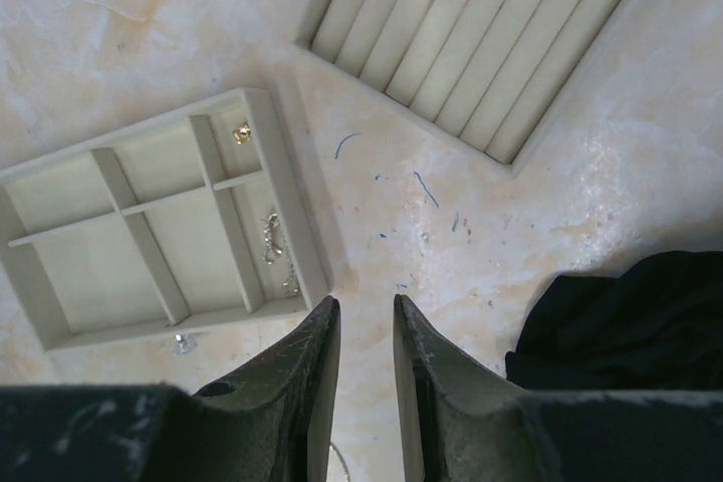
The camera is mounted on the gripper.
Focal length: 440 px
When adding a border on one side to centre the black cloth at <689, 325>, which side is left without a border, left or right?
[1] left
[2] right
1
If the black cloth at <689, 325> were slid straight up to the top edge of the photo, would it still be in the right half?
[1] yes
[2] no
1
